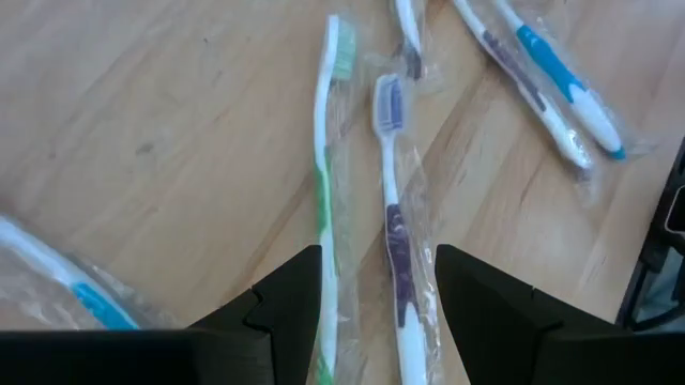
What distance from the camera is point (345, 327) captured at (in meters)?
0.167

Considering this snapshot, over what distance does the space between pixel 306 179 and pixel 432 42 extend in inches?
4.23

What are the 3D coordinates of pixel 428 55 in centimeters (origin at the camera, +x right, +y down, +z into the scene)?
(4.6, -7.9, 19.2)

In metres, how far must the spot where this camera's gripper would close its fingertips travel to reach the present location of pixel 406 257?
0.072

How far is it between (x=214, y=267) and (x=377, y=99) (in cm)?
11.2

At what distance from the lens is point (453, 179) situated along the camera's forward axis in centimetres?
19.3

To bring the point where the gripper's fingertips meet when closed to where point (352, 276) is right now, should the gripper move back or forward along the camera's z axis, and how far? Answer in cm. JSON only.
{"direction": "forward", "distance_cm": 6.0}

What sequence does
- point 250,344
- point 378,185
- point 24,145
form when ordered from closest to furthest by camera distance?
point 250,344
point 24,145
point 378,185

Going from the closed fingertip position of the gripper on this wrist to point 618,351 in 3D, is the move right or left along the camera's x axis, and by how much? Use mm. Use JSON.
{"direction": "right", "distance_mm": 24}

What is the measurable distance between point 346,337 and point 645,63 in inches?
11.72

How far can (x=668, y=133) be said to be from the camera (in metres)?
0.264

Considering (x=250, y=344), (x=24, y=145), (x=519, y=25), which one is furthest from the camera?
(x=519, y=25)

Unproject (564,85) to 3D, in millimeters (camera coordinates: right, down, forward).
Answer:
(139, -71, 218)

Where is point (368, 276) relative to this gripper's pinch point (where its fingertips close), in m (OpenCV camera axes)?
(0.002, 0.021, 0.063)

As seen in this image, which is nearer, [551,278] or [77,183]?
[77,183]

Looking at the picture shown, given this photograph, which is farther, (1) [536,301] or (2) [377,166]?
(2) [377,166]

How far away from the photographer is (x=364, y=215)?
0.570 feet

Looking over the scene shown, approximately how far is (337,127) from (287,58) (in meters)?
0.040

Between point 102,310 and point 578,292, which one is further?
point 578,292

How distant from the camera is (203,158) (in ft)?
0.490

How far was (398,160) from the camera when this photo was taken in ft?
0.598

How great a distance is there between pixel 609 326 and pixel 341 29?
161 millimetres

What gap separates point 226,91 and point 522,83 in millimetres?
168

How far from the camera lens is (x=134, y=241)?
139 mm

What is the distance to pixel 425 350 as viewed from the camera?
176mm

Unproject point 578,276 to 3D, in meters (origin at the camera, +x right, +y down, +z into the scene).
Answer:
(0.152, 0.052, 0.223)

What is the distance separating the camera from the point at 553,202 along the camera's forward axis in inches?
8.62
